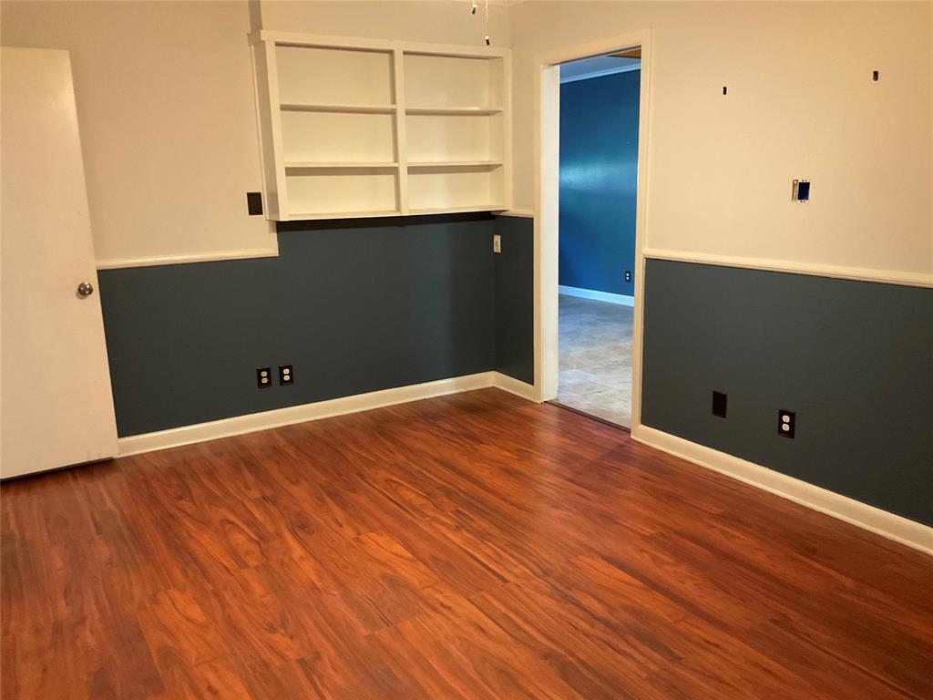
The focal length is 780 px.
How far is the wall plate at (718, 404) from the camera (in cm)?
370.8
